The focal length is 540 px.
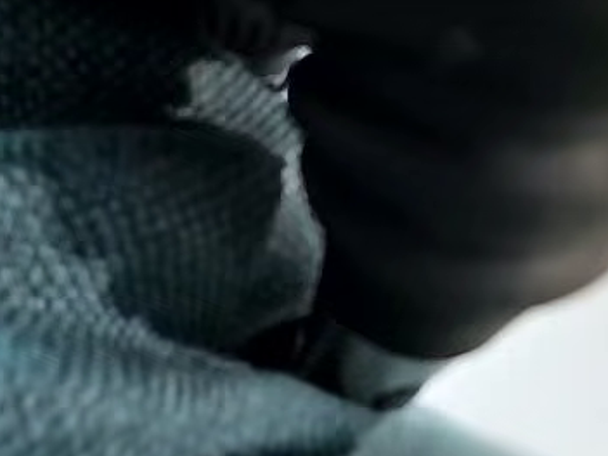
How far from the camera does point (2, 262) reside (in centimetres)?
7.7

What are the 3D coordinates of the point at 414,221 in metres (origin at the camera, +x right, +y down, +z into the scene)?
(0.013, -0.001, 0.068)

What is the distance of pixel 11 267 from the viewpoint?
78mm

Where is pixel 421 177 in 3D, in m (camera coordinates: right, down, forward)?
(0.013, -0.005, 0.064)

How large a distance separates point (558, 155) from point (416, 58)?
0.02m

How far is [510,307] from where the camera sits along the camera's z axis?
0.07 metres

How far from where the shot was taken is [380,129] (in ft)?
0.21

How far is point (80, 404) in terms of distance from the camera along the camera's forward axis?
7.9 centimetres

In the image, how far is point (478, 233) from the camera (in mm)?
66

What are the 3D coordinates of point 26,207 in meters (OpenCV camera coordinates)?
(-0.041, -0.003, 0.078)

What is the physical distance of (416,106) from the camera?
0.06 meters

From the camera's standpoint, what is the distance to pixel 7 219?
0.08 m

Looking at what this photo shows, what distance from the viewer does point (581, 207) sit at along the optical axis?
6.2 cm
